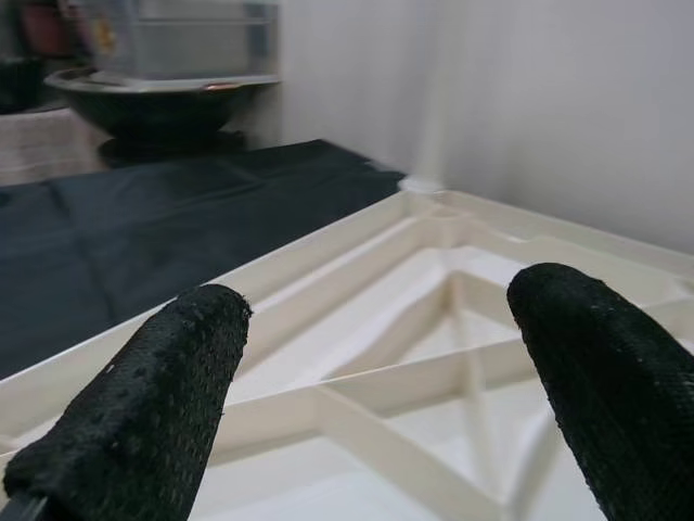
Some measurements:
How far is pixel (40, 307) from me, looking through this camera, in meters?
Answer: 0.339 meters.
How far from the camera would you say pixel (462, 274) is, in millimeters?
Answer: 359 millimeters.
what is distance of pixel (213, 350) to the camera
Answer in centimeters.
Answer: 8.1 centimeters.
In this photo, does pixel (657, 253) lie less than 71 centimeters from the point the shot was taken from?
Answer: Yes.
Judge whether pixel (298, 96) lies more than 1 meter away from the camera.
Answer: No.
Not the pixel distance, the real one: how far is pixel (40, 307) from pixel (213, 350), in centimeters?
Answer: 33.4 centimeters.
